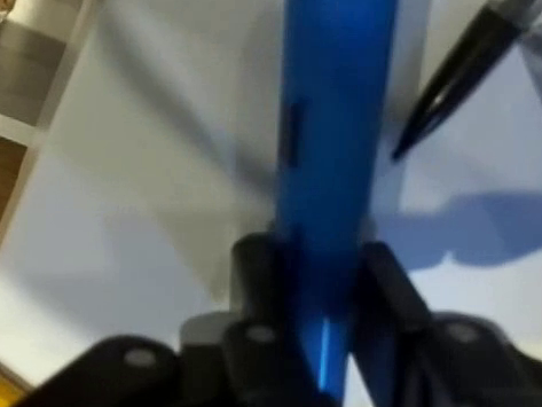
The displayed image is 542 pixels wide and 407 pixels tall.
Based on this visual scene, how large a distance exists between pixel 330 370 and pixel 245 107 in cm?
5.3

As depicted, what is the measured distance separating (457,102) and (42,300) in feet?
0.288

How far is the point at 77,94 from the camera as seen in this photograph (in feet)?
0.487

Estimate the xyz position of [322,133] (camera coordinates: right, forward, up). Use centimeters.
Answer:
(0.8, 14.1, 1.1)

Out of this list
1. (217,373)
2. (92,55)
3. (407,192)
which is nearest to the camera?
(217,373)

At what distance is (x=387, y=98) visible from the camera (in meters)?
0.159

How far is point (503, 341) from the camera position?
13.3cm

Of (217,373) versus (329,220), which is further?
(329,220)

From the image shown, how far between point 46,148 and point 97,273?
0.092 ft

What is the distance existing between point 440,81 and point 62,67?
71 mm

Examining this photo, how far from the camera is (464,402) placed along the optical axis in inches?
4.37

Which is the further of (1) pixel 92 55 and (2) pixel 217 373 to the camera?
(1) pixel 92 55

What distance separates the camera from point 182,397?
0.393ft

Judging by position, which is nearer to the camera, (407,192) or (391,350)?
(391,350)

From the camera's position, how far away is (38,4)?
52.9 cm

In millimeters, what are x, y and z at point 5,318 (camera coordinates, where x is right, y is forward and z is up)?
(-54, 166, -23)

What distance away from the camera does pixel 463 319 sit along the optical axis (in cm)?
13.5

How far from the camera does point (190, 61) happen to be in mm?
149

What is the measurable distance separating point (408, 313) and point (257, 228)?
0.123 ft

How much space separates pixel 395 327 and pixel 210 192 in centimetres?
4.3

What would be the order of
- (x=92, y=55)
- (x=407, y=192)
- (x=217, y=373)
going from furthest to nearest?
1. (x=407, y=192)
2. (x=92, y=55)
3. (x=217, y=373)

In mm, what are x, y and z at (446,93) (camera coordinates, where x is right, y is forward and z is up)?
(31, 157, 20)

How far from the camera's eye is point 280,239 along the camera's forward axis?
157 millimetres
